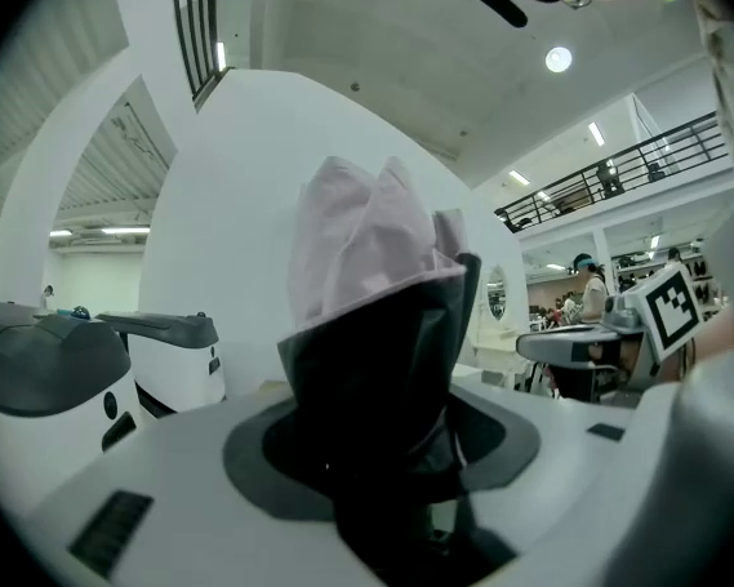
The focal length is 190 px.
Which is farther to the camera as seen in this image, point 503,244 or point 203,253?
point 503,244

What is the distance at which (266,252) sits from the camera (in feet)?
4.050

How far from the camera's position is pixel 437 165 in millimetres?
1837

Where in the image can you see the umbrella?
(374, 298)

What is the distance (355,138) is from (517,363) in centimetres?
245.5

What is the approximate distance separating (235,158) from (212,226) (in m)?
0.612

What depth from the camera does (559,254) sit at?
10.271ft

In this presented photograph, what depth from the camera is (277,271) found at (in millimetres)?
1250

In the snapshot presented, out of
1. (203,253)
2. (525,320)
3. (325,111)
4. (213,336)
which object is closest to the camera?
(213,336)

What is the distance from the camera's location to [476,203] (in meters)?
1.954

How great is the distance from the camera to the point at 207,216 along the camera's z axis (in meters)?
1.122

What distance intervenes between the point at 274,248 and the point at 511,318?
2.416 meters

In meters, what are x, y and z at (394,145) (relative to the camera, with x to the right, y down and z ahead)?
(0.264, -1.527, 1.676)

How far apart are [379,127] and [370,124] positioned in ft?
0.338

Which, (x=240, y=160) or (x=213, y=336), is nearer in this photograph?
(x=213, y=336)

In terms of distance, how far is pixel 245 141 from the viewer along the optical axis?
1225 millimetres

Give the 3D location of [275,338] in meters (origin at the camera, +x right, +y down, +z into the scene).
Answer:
(-0.598, 0.298, 1.208)

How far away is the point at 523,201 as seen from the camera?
335.8 centimetres
